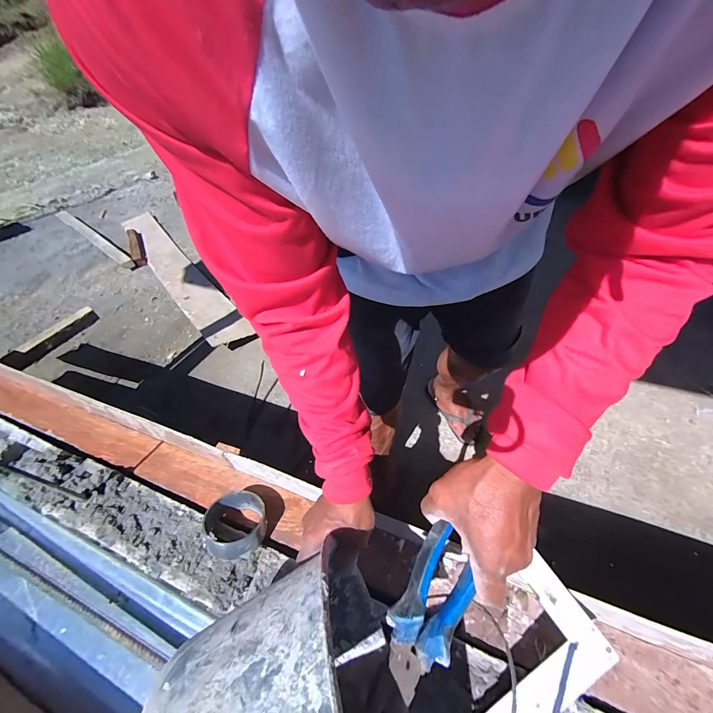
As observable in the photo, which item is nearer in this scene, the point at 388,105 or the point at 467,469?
the point at 388,105

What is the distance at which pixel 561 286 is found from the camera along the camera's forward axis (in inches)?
11.99

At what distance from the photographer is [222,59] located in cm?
15.7

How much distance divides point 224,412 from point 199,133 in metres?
1.082

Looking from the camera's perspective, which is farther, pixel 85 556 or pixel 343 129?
pixel 85 556

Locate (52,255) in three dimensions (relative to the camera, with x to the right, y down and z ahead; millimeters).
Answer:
(-1916, -637, 2052)

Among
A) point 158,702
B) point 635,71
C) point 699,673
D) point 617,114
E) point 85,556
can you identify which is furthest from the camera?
point 85,556

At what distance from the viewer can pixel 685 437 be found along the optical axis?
94.5 cm

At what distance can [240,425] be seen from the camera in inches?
44.32

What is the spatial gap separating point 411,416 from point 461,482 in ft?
2.636

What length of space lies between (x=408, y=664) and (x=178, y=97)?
1.322 feet

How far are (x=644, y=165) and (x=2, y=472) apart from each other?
0.970m

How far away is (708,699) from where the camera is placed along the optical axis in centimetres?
37.0

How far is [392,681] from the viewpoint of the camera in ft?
0.810

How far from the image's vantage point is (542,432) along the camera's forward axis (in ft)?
0.853

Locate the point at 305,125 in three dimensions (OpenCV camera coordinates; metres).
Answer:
(-0.030, -0.137, 0.193)

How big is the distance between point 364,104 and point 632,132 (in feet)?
0.546

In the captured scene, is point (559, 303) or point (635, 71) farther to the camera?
point (559, 303)

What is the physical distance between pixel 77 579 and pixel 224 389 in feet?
2.463

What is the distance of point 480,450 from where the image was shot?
3.219 ft

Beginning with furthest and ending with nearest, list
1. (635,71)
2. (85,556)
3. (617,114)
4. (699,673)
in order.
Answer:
(85,556) → (699,673) → (617,114) → (635,71)

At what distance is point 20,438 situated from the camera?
631 millimetres

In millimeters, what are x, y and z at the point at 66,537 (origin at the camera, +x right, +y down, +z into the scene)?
(-461, 288, 517)
